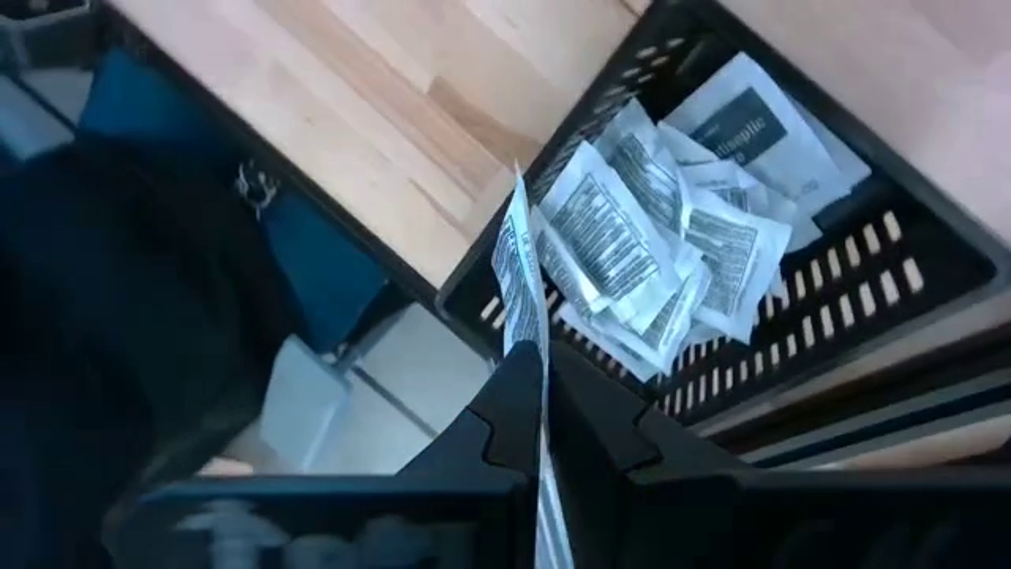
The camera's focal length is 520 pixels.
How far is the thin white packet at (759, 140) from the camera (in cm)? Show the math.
Physical size ~ 5.6 cm
Opposite edges: (704, 85), (823, 205)
Size in pixels = sqrt((823 - 704)**2 + (205 - 85)**2) = 169 px
Depth = focal length * physical size / size in pixels = 520 * 5.6 / 169 = 17.2 cm
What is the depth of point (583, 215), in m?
0.181
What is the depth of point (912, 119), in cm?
15.7
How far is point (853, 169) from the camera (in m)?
0.163
